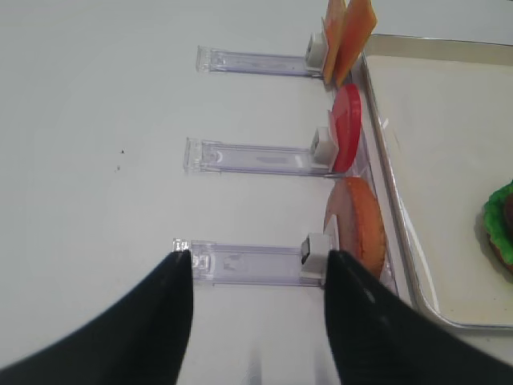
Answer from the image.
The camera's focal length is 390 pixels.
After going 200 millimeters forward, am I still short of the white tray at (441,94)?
yes
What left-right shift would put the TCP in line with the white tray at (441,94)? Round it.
right 23 centimeters
